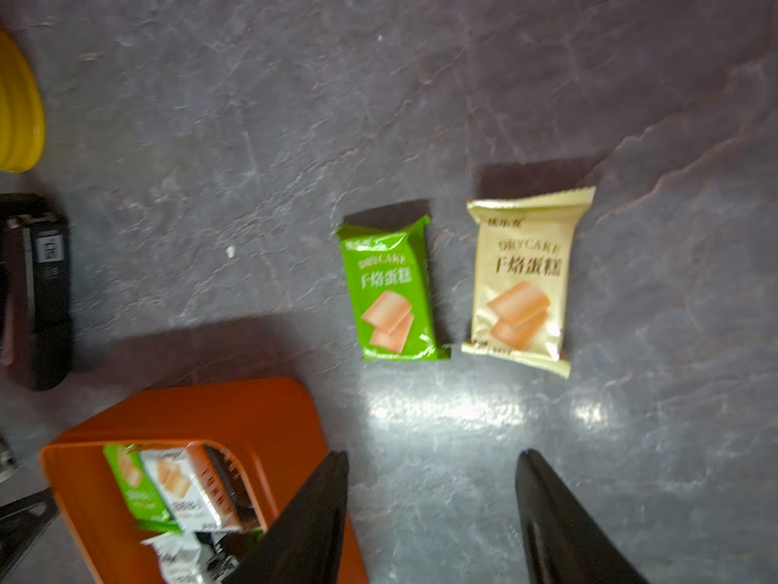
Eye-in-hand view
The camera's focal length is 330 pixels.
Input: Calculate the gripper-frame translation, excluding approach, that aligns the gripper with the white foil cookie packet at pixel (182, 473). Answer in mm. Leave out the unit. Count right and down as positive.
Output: (-172, +123)
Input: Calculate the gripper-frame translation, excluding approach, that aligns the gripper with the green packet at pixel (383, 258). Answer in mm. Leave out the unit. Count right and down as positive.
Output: (-25, -23)
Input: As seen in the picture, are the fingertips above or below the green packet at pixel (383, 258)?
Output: Below
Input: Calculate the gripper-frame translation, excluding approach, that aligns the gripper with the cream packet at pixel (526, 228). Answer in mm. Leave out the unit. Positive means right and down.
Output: (+43, -44)
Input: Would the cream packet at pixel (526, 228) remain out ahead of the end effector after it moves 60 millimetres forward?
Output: Yes
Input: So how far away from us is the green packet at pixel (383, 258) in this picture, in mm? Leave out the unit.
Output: 171
